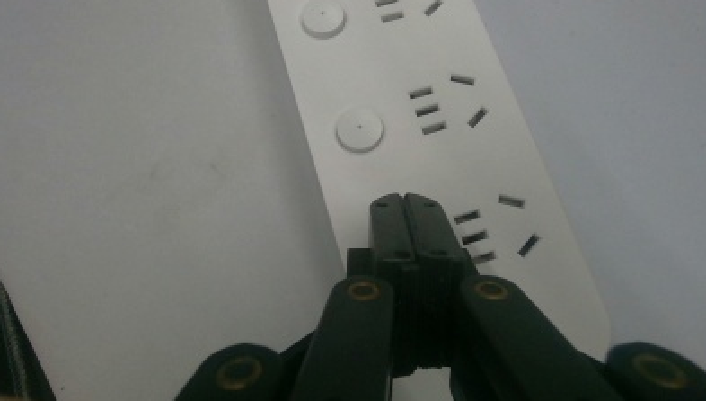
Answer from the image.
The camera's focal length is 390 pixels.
Prompt: What's the range from the camera to the point at (430, 40)? Roughly is fine.
Response: About 13 centimetres.

Prompt: Camera-wise, the point at (485, 371) or the point at (115, 261), which is closer?
Response: The point at (485, 371).

Prompt: Check if the point at (85, 15) is closer to camera than the point at (205, 263).
Response: Nope.

Prompt: What's the camera's distance to the point at (649, 213)? Roughly is fine.
Response: About 14 centimetres.

Prompt: Measure how far the point at (485, 371) and the point at (430, 40) are from each other. Roughly is fine.
Response: About 10 centimetres.

Prompt: Estimate depth: the point at (394, 24). Roughly is fine.
Response: About 13 centimetres.

